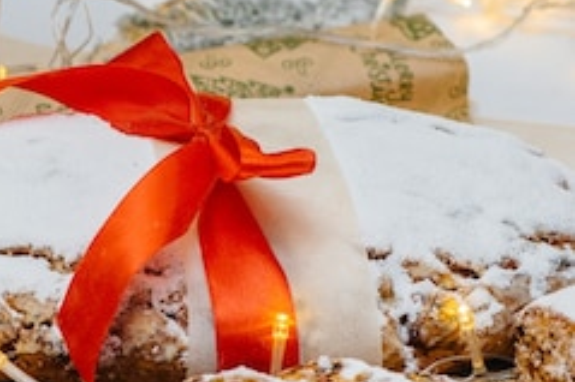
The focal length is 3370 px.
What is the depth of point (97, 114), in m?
1.392
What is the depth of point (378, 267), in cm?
134.1
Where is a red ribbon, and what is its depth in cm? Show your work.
Pixel: (162, 198)
Opposite edges: (51, 73), (297, 361)
Span in the image = sqrt((297 - 51)**2 + (361 - 73)**2) = 379 px
Actual span ~ 15.0 cm
Depth = focal length * actual span / span in the image = 3370 * 15.0 / 379 = 133.4 cm
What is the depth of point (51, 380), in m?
1.339
